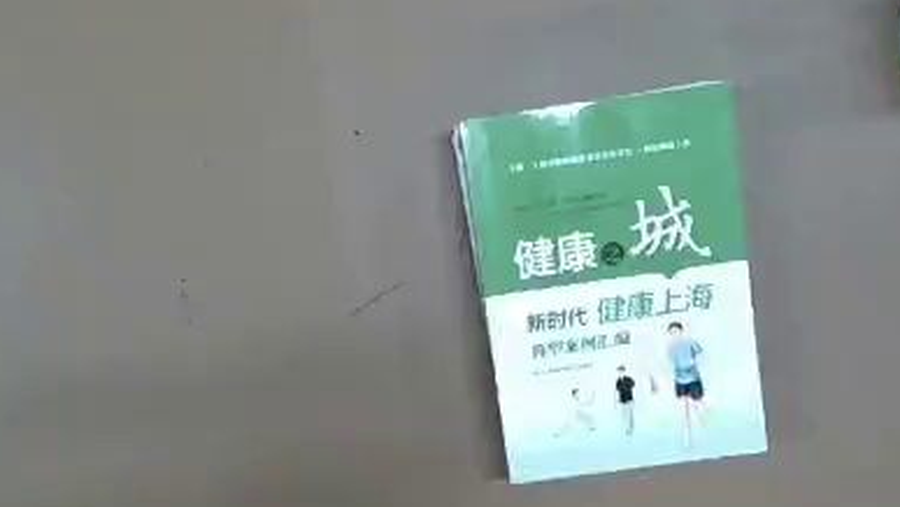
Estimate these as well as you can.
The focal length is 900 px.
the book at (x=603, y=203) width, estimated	17.2 centimeters
